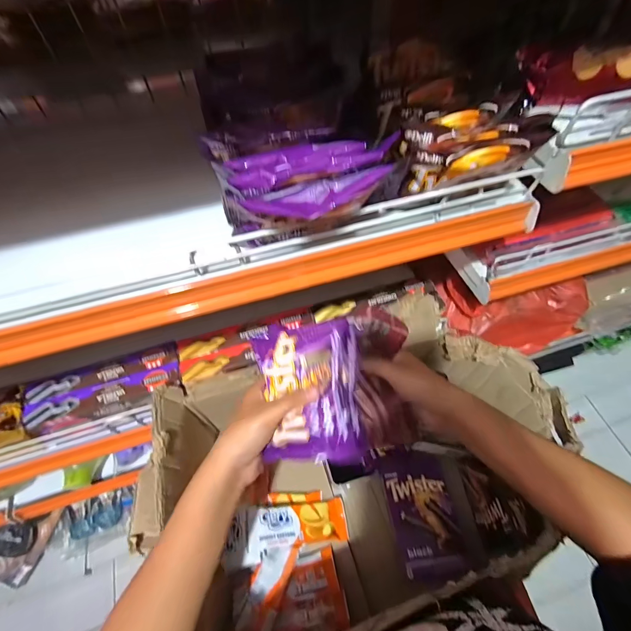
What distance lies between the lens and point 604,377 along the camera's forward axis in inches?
45.76

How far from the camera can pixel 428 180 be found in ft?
0.975

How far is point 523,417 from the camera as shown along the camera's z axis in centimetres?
47.5

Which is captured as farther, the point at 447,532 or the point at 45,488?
the point at 45,488

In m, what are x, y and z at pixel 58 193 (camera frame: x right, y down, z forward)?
(-0.457, -0.217, 0.619)

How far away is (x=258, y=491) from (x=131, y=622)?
0.774ft

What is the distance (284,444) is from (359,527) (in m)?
0.261

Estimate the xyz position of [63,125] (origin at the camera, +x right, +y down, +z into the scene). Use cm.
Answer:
(-43.7, -32.9, 60.3)

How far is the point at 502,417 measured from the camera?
353 millimetres

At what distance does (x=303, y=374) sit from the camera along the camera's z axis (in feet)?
1.130

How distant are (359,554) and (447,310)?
0.430 metres

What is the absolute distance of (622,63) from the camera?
0.323 metres

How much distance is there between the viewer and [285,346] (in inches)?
13.93

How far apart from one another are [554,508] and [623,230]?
1.430 feet

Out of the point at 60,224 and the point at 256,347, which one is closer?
the point at 256,347

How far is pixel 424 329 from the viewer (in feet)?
1.798

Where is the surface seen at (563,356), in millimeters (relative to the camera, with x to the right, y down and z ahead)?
(772, 127, 1085)

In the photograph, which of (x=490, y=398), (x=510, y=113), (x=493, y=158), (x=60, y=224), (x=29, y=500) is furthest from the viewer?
(x=29, y=500)

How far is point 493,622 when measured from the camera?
269 millimetres

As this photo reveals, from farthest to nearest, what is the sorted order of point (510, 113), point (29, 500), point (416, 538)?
1. point (29, 500)
2. point (416, 538)
3. point (510, 113)

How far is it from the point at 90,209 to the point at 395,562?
2.564 ft

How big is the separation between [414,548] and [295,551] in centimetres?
15.9
